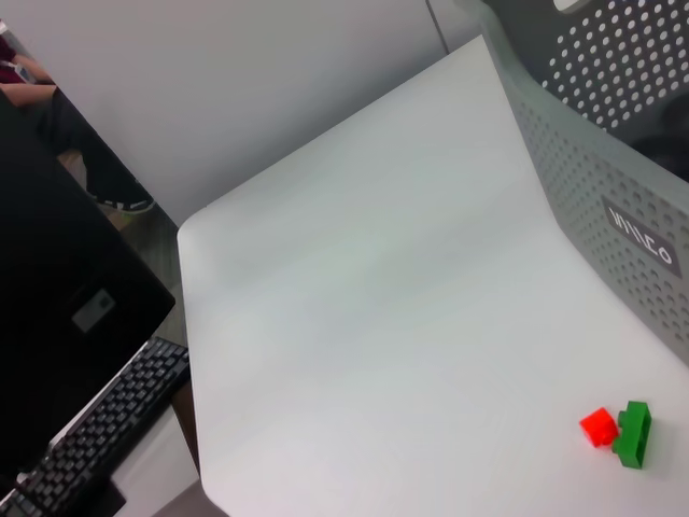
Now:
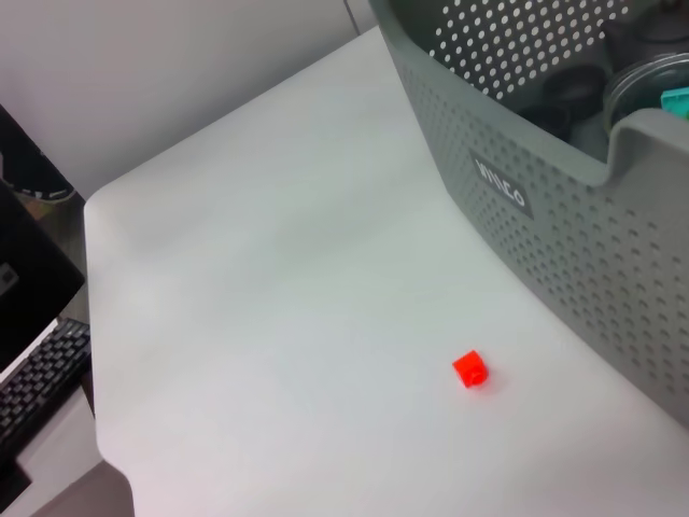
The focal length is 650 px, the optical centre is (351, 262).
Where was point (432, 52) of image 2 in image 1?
[545, 83]
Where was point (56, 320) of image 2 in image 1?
[147, 341]
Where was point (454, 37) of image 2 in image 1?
[569, 66]
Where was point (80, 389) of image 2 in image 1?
[170, 409]
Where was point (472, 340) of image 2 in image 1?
[597, 394]
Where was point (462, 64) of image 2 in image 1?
[576, 93]
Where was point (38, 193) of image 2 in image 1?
[119, 204]
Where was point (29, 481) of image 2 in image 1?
[124, 501]
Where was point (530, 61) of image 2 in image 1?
[647, 88]
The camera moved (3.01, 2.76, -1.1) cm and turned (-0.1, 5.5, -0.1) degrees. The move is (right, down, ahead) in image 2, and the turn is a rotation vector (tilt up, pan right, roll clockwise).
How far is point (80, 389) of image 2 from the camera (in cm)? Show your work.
Match in image 1: (170, 409)
Lens distortion: small
With the camera's turn undone = (170, 409) rotated by (0.1, -5.5, 0.1) degrees = (101, 412)
Shift in y = 412 − 389 = 23 px
Pixels from centre = 412 − 262 = 150 px
Depth = (focal length × move down − pixels from centre × move ahead) / shift = (650 × 2.76 − 150 × (-1.1)) / 23 = (1794 − (-165)) / 23 = 1959 / 23 = 85.2 cm
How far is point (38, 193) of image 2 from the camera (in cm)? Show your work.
Match in image 1: (119, 204)
Lens distortion: small
With the camera's turn undone = (119, 204) rotated by (0.1, -5.5, 0.1) degrees = (46, 200)
Shift in x = 46 − 38 = 8 px, too small to triangulate
Estimated depth ≈ 223.9 cm
